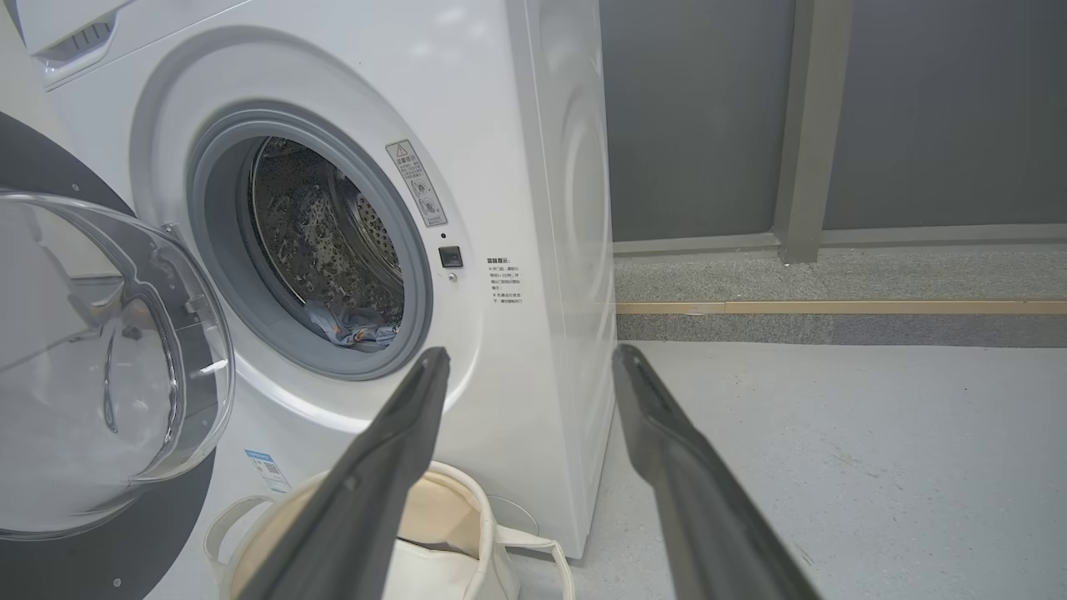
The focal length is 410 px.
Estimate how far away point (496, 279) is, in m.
0.414
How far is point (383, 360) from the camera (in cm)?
55.0
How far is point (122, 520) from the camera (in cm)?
37.8
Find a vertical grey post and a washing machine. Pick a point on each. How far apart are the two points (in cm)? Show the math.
Vertical grey post: at (820, 22), depth ≈ 93.3 cm
Washing machine: at (353, 142), depth ≈ 41.5 cm
Difference in the image plane ≈ 101.9 cm
Depth difference = 93.3 - 41.5 = 51.8 cm
Total distance = sqrt(difference in the image plane^2 + depth difference^2) = sqrt(101.9^2 + 51.8^2) = 114.3 cm
